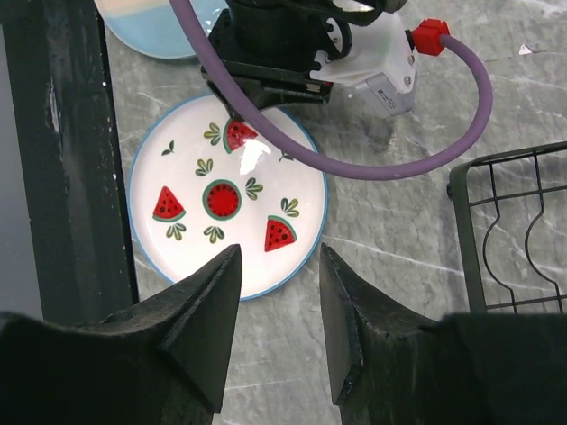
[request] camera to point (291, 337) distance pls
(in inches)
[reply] Estimated at 14.2 inches.
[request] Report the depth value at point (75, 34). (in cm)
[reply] Point (75, 34) sits about 39.8 centimeters away.
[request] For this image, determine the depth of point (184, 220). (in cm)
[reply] It's roughly 37.2 centimeters from the lens.
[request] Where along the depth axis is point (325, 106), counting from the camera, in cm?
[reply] Maybe 34.8 centimeters.
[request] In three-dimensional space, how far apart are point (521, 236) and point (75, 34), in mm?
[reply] My estimate is 509 millimeters.
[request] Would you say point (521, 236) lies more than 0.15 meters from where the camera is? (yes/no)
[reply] yes
